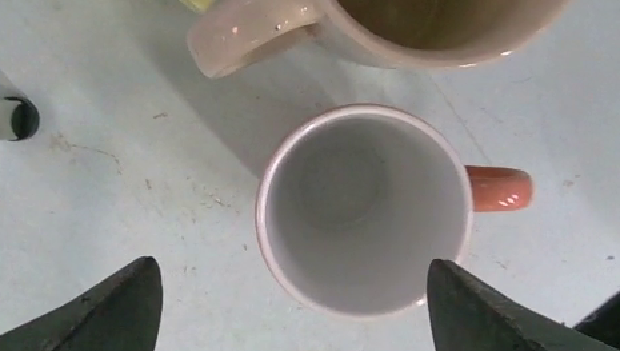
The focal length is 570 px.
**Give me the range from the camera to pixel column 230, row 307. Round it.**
32 cm

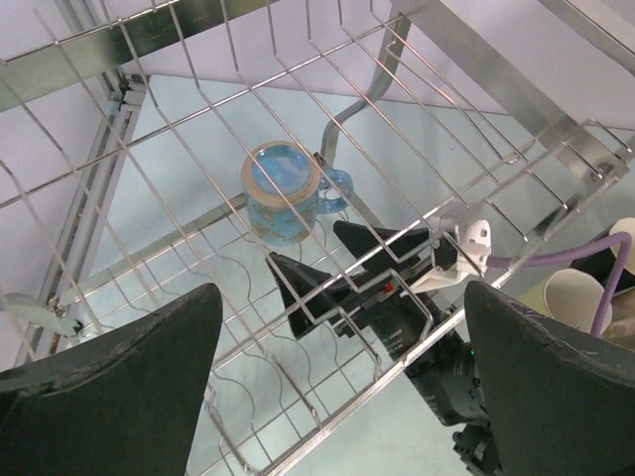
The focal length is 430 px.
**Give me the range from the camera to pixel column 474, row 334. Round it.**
13 cm

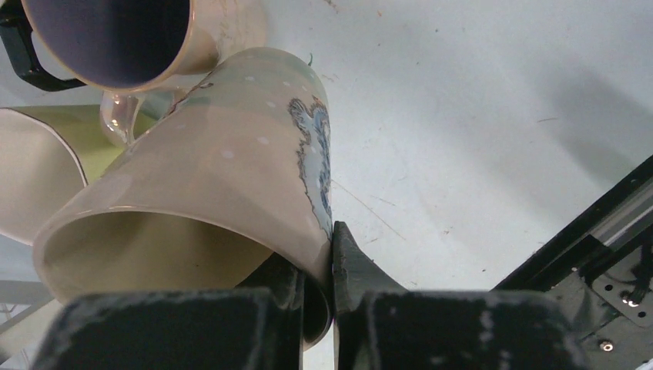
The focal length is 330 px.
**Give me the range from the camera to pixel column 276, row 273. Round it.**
9 cm

